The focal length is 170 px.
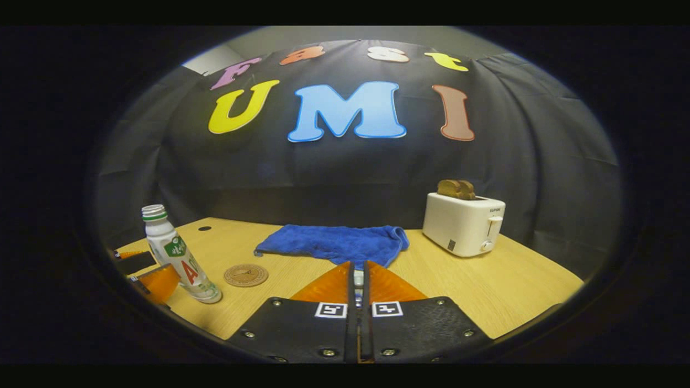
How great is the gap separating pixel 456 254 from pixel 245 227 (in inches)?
25.76

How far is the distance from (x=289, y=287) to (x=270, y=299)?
209mm

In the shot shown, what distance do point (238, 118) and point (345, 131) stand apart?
413 millimetres

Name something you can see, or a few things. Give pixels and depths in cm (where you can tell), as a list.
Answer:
- round coaster (245,275): 23.9 cm
- white toaster (462,223): 28.4 cm
- blue towel (335,244): 37.3 cm
- lid (356,278): 10.5 cm
- bottle (179,262)

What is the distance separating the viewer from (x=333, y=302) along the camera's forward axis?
0.237 ft

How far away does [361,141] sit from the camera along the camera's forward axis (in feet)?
1.47

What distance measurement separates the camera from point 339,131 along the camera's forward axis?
44.5 centimetres

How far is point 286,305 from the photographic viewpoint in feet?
0.20

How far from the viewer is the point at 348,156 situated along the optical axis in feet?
1.51

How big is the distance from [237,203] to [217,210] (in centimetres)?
15.5

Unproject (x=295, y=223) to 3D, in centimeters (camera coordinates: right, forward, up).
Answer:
(-16.5, 52.6, -10.9)

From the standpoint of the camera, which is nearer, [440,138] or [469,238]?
[469,238]

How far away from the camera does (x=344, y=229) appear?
0.47 metres

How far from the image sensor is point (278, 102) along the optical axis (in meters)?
0.43

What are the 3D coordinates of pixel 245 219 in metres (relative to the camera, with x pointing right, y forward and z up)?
(-0.388, 0.556, -0.103)

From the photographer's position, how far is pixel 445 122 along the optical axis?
0.41 m

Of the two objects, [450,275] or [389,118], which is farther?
[389,118]

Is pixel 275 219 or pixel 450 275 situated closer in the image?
pixel 450 275
